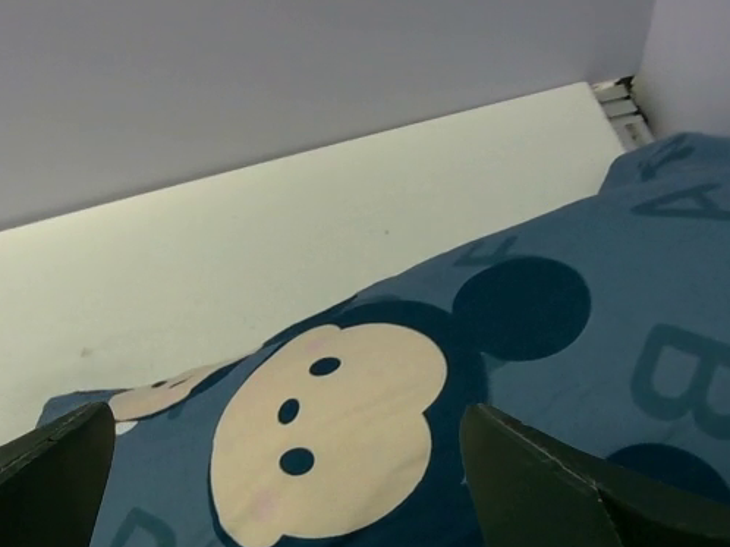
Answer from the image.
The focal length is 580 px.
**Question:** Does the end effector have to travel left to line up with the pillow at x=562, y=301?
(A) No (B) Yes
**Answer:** (A) No

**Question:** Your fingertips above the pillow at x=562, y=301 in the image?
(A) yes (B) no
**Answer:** (B) no

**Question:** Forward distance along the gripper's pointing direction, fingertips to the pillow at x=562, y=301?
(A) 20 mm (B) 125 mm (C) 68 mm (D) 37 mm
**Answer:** (B) 125 mm

